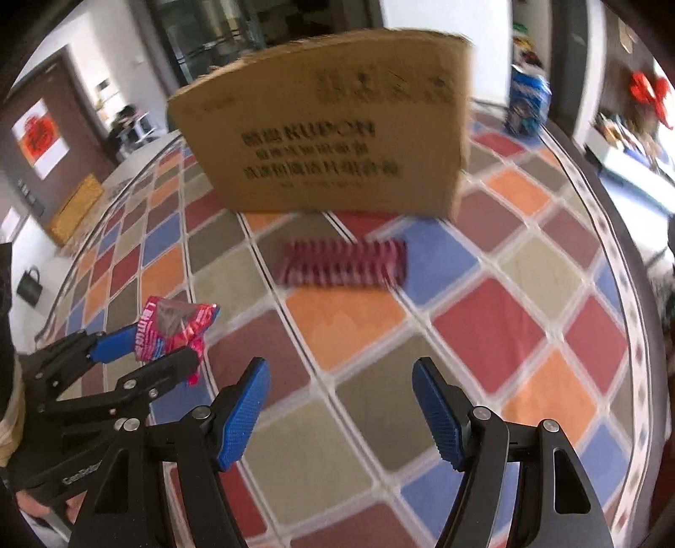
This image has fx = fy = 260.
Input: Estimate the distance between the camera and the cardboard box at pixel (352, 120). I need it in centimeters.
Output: 14.1 cm.
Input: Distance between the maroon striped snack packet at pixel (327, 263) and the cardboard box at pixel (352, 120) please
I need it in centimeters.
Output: 10.3 cm.
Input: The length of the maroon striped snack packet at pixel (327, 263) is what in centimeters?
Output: 9.5 cm.
